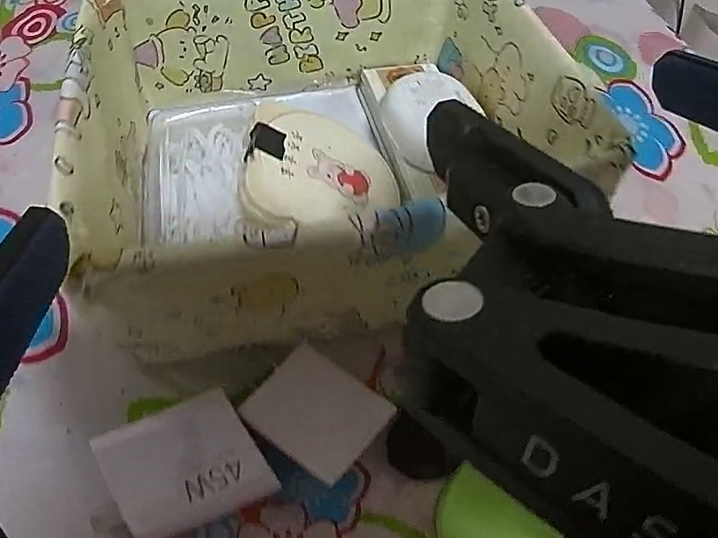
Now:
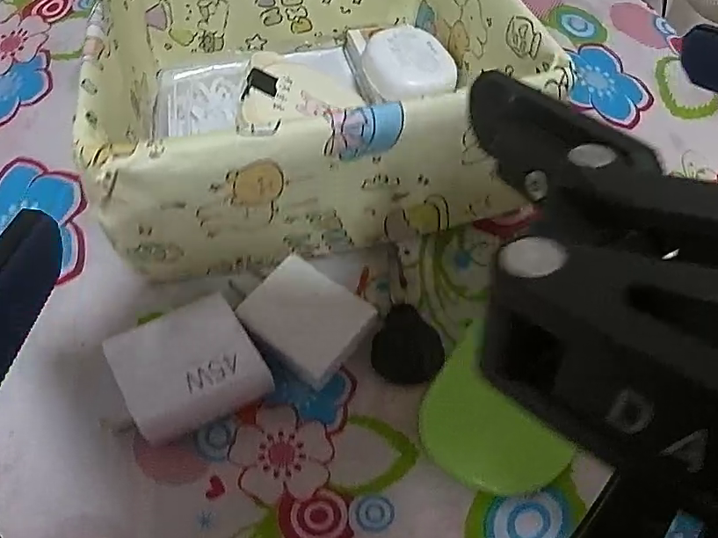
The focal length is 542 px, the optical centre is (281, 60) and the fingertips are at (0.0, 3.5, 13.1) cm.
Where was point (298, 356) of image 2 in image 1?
[307, 461]
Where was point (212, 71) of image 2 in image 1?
[209, 114]
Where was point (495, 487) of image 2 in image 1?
out of view
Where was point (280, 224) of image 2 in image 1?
[288, 305]
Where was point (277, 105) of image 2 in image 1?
[285, 170]
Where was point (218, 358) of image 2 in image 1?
[220, 464]
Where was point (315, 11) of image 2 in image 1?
[326, 49]
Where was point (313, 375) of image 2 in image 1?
[324, 477]
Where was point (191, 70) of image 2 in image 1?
[185, 112]
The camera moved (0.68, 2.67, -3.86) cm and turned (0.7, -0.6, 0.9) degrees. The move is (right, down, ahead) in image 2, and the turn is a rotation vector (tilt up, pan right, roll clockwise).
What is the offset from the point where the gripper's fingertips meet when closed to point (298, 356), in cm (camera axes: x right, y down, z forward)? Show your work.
Match in image 1: (307, 461)
Lens distortion: too large to triangulate
Estimated depth ≈ 18.7 cm
Right of the camera ≈ 0.6 cm
Down from the camera ≈ 11.4 cm
Offset = (right, down, depth) − fingertips = (0.6, 11.4, 18.7) − (0.0, 3.5, 13.1) = (0.6, 7.9, 5.6) cm
Between the fingers? no
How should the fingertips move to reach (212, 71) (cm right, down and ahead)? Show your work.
Match in image 1: (209, 114)
Lens distortion: small
With the camera's turn undone = (209, 114) rotated by (-0.7, 0.6, -0.9) degrees = (216, 122)
Parallax in y = 122 − 71 = 51 px
Pixels from centre = 122 − 60 = 62 px
Depth = (focal length × move down − pixels from centre × move ahead) / parallax = (542 × 2.67 − 62 × (-3.86)) / 51 = (1447.14 − (-239.32)) / 51 = 1686.46 / 51 = 33.1 cm
Right of the camera = (x − centre x) × depth / focal length = (212 − 281) × 33.1 / 542 = -4.2 cm
Down from the camera = (y − centre y) × depth / focal length = (71 − 60) × 33.1 / 542 = 0.7 cm
Offset = (right, down, depth) − fingertips = (-4.2, 0.7, 33.1) − (0.0, 3.5, 13.1) = (-4.2, -2.8, 20.0) cm
Between the fingers? no
